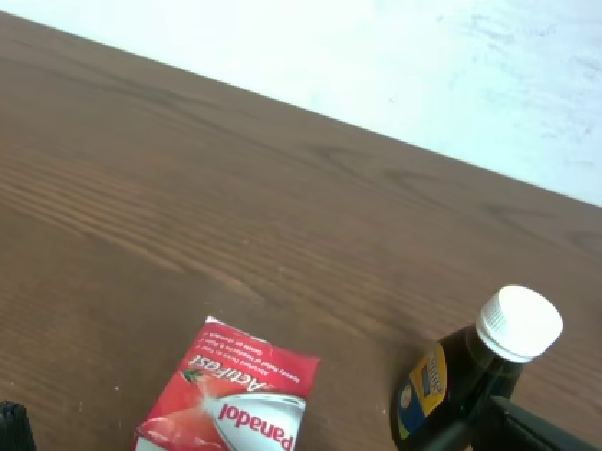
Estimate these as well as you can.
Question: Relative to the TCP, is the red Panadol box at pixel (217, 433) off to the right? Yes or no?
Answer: no

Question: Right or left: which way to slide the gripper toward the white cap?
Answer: right

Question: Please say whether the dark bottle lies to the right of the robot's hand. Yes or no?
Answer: yes

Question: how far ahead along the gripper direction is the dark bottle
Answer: approximately 10.5 centimeters

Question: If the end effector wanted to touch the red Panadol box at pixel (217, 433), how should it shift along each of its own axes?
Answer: left: 1.1 centimeters, down: 9.6 centimeters, forward: 8.9 centimeters

